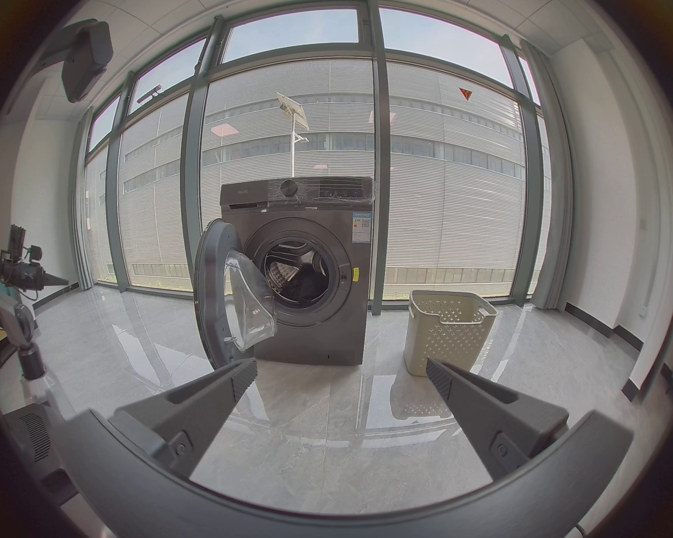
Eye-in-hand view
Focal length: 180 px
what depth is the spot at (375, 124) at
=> 993 millimetres.
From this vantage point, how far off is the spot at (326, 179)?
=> 587 millimetres.
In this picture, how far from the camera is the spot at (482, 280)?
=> 1311 millimetres.
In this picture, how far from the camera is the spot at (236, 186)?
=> 596 millimetres.
